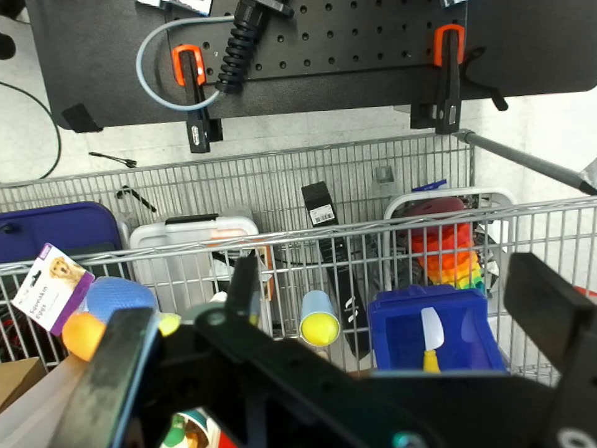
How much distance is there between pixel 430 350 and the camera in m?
0.62

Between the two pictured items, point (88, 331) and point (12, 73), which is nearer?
point (88, 331)

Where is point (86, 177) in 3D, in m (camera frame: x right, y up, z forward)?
(-0.583, 0.127, 1.256)

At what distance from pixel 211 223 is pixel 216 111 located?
0.54 meters

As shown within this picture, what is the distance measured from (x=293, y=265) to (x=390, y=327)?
0.73 metres

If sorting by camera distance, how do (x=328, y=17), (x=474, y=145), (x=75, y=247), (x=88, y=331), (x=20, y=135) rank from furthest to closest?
(x=20, y=135) > (x=474, y=145) > (x=75, y=247) > (x=88, y=331) > (x=328, y=17)

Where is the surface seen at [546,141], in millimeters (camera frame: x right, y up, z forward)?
(688, 229, 1262)

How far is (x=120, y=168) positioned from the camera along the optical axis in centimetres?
126.7

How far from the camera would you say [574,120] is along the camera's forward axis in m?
1.24

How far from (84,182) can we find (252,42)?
3.225 feet

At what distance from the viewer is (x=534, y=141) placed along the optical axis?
1.26 m

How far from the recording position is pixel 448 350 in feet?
2.05

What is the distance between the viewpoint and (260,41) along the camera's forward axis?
468mm

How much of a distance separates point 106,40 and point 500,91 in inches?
16.55

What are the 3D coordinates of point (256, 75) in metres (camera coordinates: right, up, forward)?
(-0.044, 0.156, 0.480)

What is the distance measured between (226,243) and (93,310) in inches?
7.03

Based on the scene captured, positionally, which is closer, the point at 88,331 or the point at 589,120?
the point at 88,331

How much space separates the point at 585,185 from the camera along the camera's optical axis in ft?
2.25

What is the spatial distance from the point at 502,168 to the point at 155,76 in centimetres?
102.9

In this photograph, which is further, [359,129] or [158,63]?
[359,129]

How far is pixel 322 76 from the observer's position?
19.11 inches

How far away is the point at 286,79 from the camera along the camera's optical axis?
1.598ft

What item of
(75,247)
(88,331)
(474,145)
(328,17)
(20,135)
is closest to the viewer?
(328,17)
